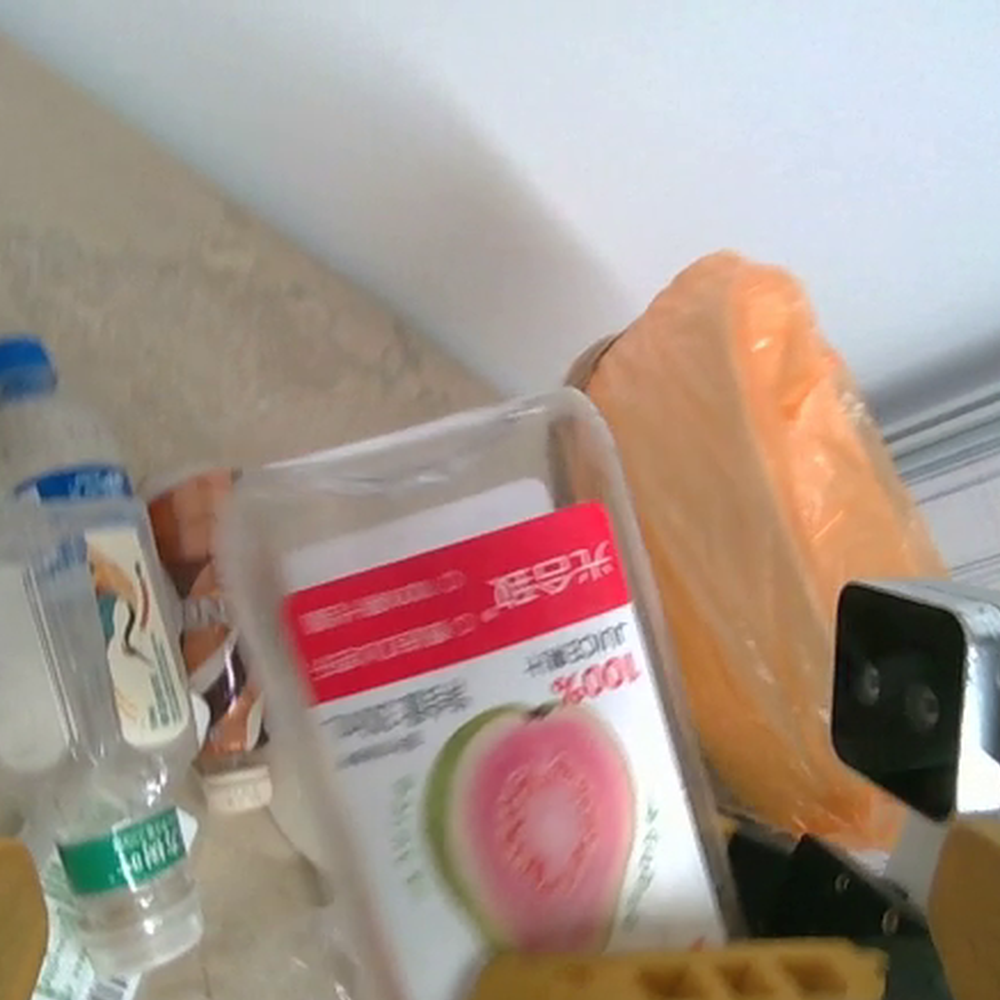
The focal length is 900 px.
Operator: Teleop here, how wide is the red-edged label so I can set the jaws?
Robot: 0.7 inches.
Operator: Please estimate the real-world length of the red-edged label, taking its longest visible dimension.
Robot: 2.0 inches.
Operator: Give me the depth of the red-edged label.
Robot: 5.3 inches.
